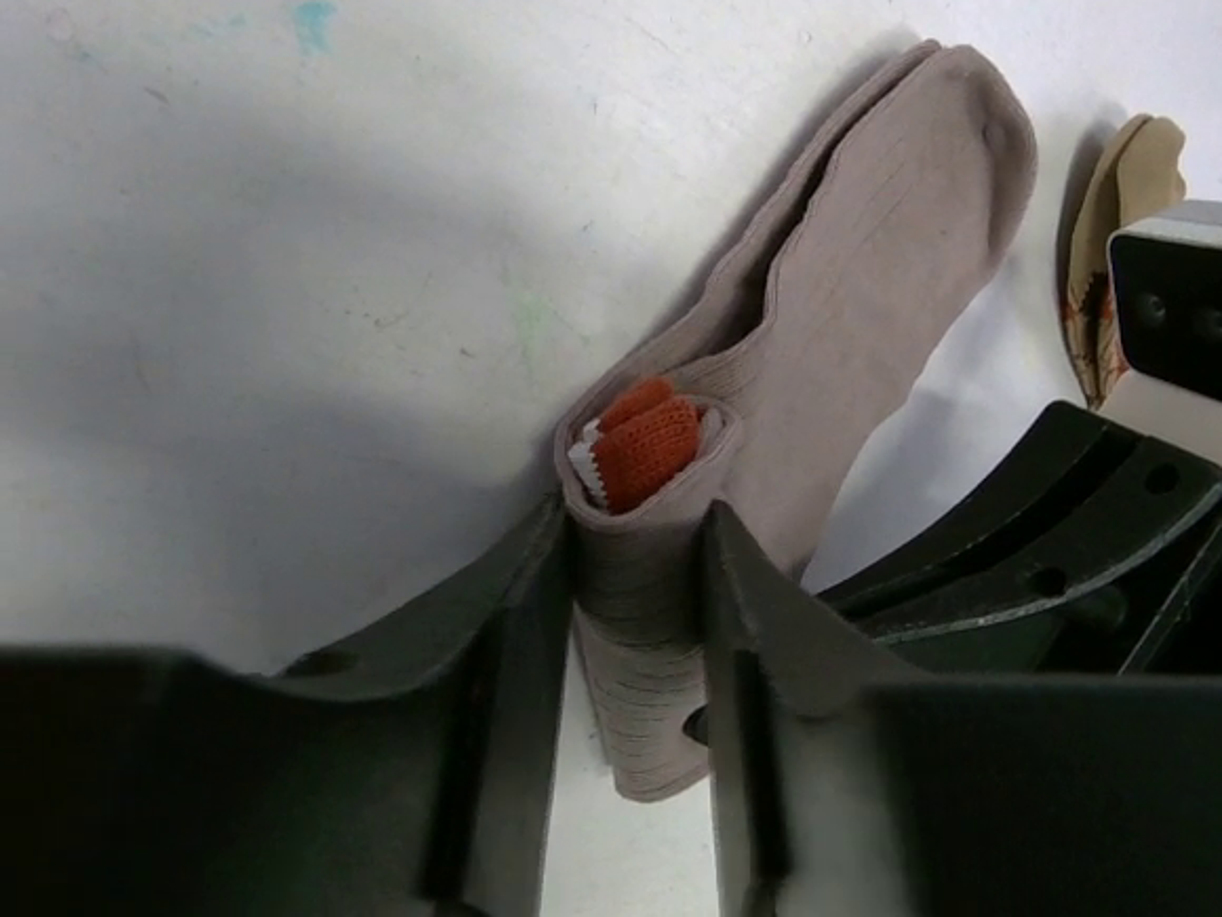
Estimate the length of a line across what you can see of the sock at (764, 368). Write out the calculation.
True size ≈ 16.4 cm
Edges: (588, 674), (949, 48)
Apparent size = sqrt((949 - 588)^2 + (674 - 48)^2) = 723 px
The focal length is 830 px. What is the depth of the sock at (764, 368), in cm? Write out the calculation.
Depth = focal length * true size / apparent size = 830 * 16.4 / 723 = 18.8 cm
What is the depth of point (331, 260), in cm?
11.8
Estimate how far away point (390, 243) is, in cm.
12.3
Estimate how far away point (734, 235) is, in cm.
17.5
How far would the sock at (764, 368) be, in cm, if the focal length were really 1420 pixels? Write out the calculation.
Depth = focal length * true size / apparent size = 1420 * 16.4 / 723 = 32.2 cm
